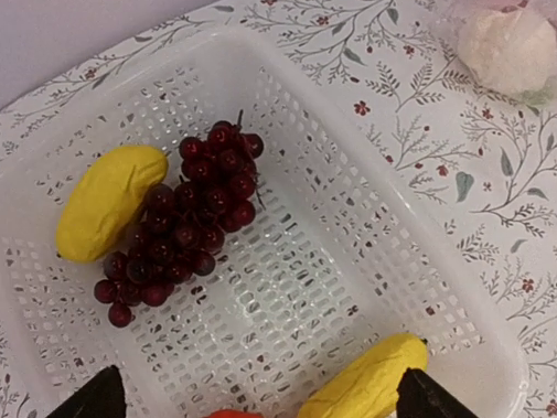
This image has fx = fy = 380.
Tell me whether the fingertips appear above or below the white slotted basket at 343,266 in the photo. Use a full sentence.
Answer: The fingertips appear below the white slotted basket at 343,266 in the photo.
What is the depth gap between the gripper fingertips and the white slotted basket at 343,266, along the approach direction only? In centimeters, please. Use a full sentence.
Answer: Ignoring sideways offset, the white slotted basket at 343,266 is ahead of the fingertips along the approach axis by 18.8 cm.
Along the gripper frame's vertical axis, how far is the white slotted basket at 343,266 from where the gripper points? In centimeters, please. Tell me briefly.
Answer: The gripper should go 9.1 cm down.
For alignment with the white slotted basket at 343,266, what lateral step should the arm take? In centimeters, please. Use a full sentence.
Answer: Laterally, the white slotted basket at 343,266 lies away from the gripper tips by 6.8 cm to the right.
